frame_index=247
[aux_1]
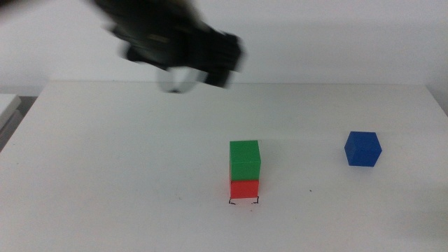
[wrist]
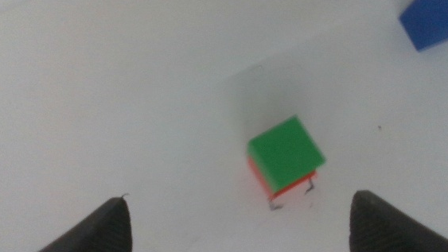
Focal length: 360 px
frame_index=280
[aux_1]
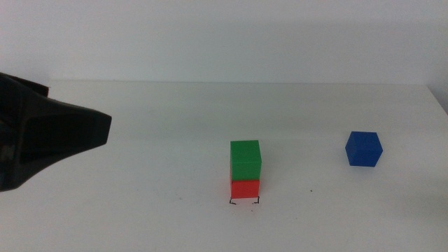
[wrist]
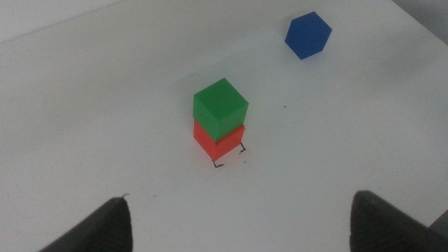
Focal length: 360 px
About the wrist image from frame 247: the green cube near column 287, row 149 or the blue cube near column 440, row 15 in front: the green cube
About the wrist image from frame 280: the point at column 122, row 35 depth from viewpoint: 0.62m
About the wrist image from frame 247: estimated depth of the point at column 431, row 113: 0.41m
